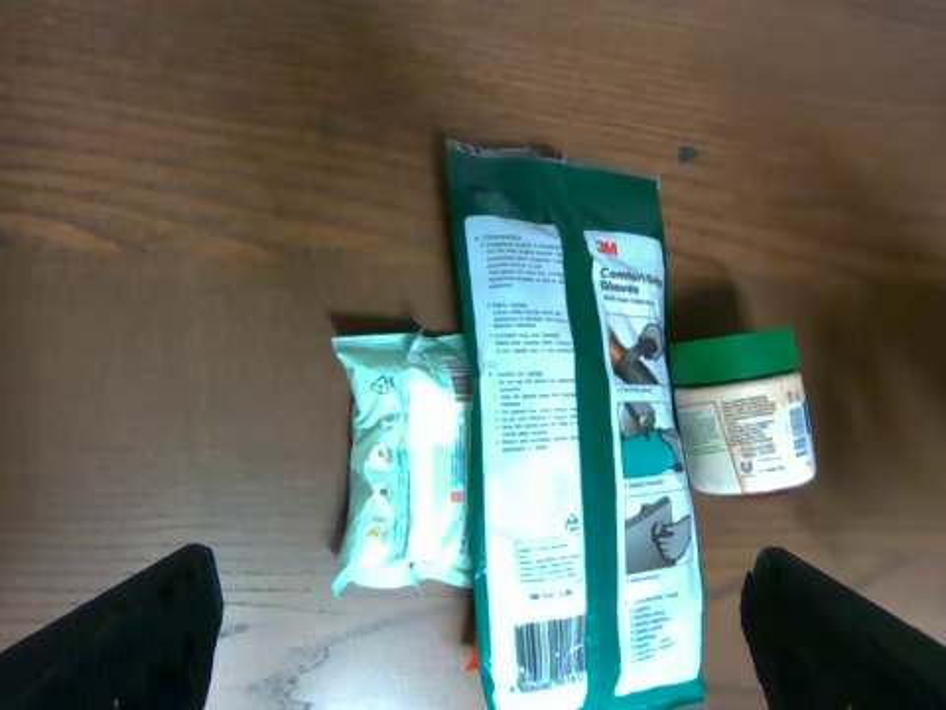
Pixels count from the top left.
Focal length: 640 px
<question>Suppose an object were set at the exact midpoint of the small jar at x=742, y=413 and the pale mint wipes pack at x=405, y=545. Would it show up left of the small jar at x=742, y=413 in the image?</question>
<answer>Yes.</answer>
<question>If the image is read out row by row starting from the top, is the pale mint wipes pack at x=405, y=545 reached before the small jar at x=742, y=413?</question>
<answer>No.</answer>
<question>Which of the two gets the larger horizontal pixel coordinate, the long green pack at x=588, y=590 or the small jar at x=742, y=413?</question>
<answer>The small jar.</answer>
<question>Sweeping your eyes across this photo in one direction, from which side, left or right, should you start so that the barcode at x=548, y=641 is seen before the pale mint wipes pack at x=405, y=545?</question>
<answer>Right.</answer>
